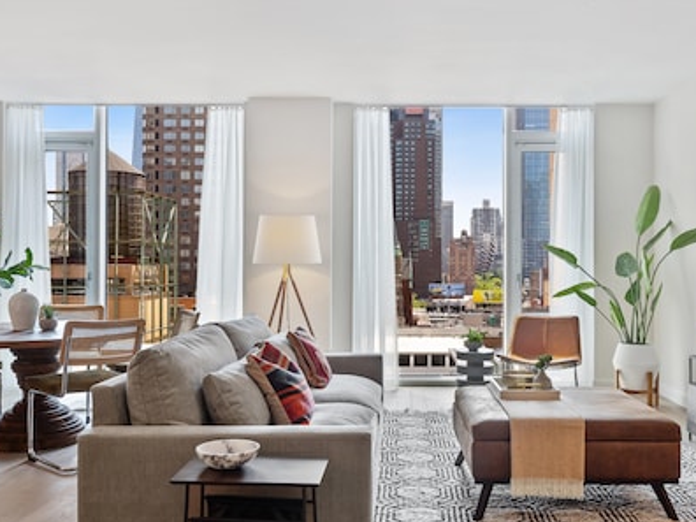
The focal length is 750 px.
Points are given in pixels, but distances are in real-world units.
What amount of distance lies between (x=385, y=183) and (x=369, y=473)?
4503 millimetres

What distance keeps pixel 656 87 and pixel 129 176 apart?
479 cm

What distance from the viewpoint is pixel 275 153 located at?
21.7ft

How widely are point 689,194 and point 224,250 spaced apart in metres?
3.99

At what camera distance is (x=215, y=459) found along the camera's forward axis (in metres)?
2.38

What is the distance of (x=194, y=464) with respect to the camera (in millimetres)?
2473

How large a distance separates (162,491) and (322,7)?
2822 mm

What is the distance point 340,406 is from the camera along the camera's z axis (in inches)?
143

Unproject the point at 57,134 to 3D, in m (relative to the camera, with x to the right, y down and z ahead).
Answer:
(-2.73, -1.19, 7.21)

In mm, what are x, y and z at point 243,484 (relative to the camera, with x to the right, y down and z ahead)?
(-311, 669, 2274)

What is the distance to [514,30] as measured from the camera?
15.2 ft

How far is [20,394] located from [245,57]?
11.8 ft

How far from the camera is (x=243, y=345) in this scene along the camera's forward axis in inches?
157

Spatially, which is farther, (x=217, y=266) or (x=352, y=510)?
(x=217, y=266)

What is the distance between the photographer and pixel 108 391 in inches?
112

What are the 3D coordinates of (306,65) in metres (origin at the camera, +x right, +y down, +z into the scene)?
(-0.30, -1.44, 5.56)

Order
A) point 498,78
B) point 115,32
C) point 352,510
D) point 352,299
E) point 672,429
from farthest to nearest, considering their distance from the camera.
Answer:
point 352,299 → point 498,78 → point 115,32 → point 672,429 → point 352,510

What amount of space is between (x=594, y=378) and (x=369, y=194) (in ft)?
8.82

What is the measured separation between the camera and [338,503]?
2642 millimetres

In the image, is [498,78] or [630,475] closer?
[630,475]

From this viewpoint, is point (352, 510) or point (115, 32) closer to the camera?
point (352, 510)

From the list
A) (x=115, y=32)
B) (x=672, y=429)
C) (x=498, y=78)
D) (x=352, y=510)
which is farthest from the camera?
(x=498, y=78)

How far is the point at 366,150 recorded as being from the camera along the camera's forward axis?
22.7ft
